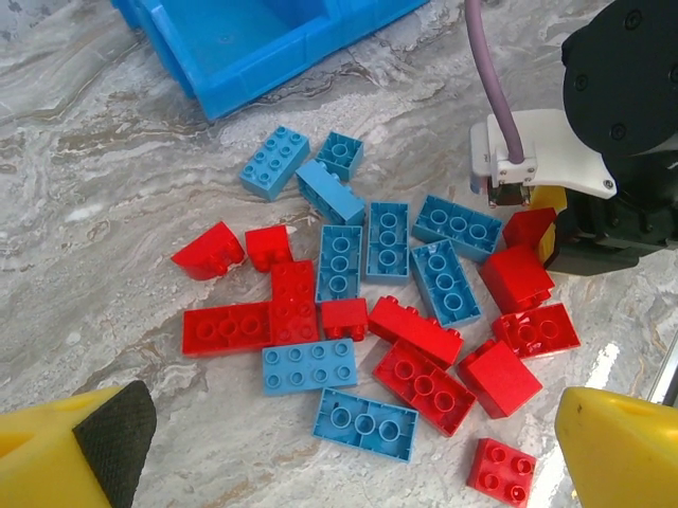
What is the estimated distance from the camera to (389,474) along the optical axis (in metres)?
0.27

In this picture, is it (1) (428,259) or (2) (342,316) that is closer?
(2) (342,316)

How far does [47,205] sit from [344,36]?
31.8 cm

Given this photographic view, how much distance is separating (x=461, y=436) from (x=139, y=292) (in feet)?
0.88

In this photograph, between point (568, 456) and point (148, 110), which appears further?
point (148, 110)

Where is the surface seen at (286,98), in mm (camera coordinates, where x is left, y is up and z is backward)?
(58, 156, -414)

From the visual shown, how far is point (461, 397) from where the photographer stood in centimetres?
27.5

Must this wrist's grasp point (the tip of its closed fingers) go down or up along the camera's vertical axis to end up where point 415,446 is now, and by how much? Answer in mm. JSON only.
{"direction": "down", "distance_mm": 94}

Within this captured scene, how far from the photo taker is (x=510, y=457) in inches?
10.20

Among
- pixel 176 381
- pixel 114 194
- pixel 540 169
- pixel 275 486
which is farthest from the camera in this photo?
pixel 114 194

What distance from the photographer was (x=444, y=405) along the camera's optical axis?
0.27 m

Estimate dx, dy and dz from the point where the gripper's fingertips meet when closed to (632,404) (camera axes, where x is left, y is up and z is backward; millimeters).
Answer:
(-54, 6, 15)

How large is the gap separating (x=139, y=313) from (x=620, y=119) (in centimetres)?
33.1

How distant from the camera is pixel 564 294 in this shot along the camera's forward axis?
320 mm

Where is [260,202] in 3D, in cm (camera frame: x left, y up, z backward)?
(7.4, 4.6, -36.4)

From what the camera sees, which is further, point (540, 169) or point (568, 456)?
point (540, 169)

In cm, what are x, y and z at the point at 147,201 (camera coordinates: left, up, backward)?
(17.5, 4.7, -36.8)

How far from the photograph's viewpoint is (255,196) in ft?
1.20

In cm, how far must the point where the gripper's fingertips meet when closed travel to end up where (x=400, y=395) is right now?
19.1

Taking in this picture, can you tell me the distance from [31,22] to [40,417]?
0.59m

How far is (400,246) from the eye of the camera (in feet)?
1.04

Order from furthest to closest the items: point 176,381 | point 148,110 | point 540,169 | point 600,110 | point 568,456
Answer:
point 148,110 > point 176,381 > point 540,169 > point 600,110 > point 568,456

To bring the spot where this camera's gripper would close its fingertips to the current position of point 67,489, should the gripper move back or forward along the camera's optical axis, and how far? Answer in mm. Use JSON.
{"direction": "back", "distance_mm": 25}

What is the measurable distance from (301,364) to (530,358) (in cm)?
15.8

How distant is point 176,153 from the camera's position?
39.0cm

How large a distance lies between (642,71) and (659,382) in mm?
242

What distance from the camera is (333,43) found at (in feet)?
1.32
